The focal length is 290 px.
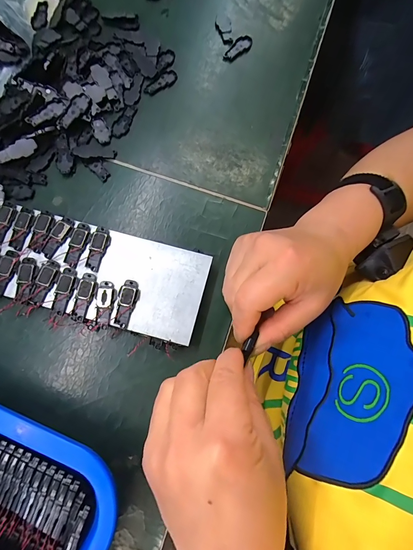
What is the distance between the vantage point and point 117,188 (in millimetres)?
289

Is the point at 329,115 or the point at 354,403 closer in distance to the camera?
the point at 354,403

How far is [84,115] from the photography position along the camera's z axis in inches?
11.45

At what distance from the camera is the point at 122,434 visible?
23.9 cm

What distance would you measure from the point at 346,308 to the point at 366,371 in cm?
5.1

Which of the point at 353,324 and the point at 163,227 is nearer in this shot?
the point at 353,324

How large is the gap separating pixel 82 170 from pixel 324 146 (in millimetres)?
826

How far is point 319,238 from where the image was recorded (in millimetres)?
208

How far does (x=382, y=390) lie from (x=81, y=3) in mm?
488

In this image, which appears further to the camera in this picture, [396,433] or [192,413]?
[396,433]

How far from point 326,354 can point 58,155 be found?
30.6 centimetres

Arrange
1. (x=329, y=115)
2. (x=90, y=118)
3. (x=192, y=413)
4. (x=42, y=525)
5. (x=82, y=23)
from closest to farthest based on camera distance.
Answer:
1. (x=192, y=413)
2. (x=42, y=525)
3. (x=90, y=118)
4. (x=82, y=23)
5. (x=329, y=115)

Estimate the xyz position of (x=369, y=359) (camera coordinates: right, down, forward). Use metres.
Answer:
(0.113, 0.059, 0.204)

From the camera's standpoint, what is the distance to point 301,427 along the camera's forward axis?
8.51 inches

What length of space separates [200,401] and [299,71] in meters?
0.355

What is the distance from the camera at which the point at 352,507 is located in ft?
0.544

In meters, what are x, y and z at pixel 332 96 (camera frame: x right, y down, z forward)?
(0.278, -0.394, 0.648)

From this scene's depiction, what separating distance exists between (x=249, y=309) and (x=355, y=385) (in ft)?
0.307

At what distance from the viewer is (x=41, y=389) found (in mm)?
242

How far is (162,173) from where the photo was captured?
29.4cm

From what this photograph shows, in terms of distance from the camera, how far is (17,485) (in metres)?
0.200

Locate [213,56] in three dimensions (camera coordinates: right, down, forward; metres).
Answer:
(0.008, -0.247, 0.330)

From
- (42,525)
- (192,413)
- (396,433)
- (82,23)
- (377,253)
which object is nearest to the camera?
(192,413)
